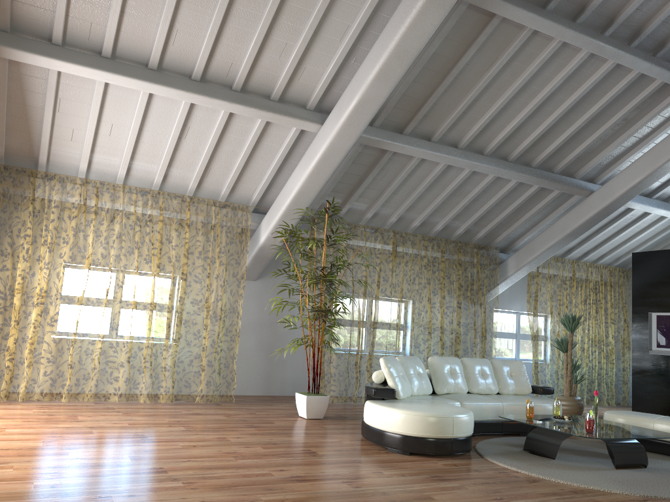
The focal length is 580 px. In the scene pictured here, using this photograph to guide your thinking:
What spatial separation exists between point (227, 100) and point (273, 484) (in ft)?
12.5

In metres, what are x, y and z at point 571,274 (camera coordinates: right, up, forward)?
(6.64, -0.65, 16.30)

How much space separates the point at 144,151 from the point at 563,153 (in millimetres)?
5461

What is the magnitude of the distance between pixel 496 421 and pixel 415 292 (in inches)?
285

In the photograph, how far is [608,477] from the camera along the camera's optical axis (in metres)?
4.56

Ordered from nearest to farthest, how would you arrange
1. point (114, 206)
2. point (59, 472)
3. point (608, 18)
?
point (59, 472), point (608, 18), point (114, 206)

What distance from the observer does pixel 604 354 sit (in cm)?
2163

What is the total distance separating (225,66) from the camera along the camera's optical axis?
5.88 meters

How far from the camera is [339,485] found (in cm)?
382

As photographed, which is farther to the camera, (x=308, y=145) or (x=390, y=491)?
(x=308, y=145)

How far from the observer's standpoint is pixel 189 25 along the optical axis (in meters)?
5.42

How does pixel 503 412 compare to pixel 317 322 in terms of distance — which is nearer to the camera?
pixel 503 412

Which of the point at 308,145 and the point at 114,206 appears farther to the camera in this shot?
the point at 114,206

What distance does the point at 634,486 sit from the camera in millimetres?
4318

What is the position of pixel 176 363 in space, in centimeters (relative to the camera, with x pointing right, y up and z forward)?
(-334, -237, 1226)

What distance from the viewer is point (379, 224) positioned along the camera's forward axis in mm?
8793

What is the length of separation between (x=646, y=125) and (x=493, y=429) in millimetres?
4543

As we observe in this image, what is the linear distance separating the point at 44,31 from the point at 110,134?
4.54 feet

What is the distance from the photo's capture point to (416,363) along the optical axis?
6389 millimetres

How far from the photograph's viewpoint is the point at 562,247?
903 centimetres

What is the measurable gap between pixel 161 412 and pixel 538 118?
5.67m

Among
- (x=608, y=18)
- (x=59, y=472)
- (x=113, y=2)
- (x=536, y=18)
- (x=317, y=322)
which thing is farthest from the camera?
(x=317, y=322)

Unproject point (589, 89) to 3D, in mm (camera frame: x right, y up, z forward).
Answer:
(2995, 1901, 6838)
